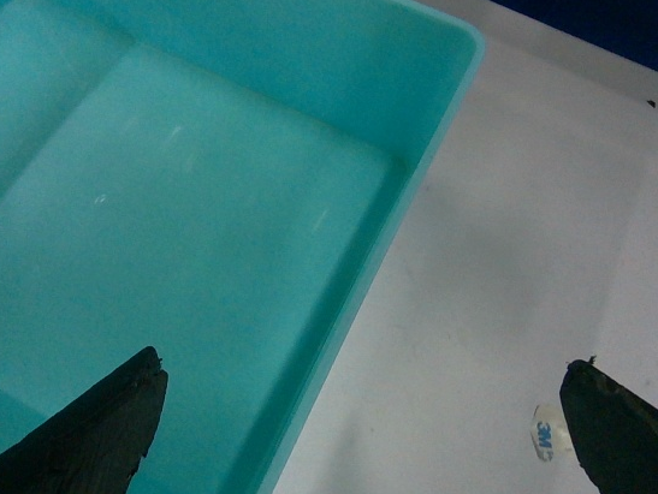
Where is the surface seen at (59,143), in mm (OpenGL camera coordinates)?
(-164, 63, -290)

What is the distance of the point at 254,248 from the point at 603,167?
0.224m

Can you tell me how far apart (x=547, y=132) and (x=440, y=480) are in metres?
0.222

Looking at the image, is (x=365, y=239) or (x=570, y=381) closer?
(x=570, y=381)

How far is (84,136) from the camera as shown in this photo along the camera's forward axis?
29.3 cm

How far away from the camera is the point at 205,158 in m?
0.290

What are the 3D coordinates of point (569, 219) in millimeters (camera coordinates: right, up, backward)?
(144, 16, -290)

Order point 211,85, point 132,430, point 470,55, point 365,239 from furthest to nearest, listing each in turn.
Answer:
1. point 211,85
2. point 365,239
3. point 470,55
4. point 132,430

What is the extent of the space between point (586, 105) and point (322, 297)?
0.223 m

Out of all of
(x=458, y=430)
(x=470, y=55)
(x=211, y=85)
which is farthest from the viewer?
(x=211, y=85)

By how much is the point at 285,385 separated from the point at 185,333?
5.9cm

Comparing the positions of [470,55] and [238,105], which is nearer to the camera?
[470,55]

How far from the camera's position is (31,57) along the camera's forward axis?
12.32 inches

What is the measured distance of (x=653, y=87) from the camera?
33.5cm

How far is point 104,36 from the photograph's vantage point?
32.1 centimetres

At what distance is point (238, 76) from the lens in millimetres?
306

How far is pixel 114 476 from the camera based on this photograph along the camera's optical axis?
7.9cm

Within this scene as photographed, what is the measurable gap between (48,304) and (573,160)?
320 mm

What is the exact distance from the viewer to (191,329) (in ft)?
0.822

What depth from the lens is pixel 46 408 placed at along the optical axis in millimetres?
233

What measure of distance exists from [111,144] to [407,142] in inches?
7.00

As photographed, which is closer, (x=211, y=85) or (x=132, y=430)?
(x=132, y=430)

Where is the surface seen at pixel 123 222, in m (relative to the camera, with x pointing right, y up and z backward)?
(-0.117, 0.014, -0.272)
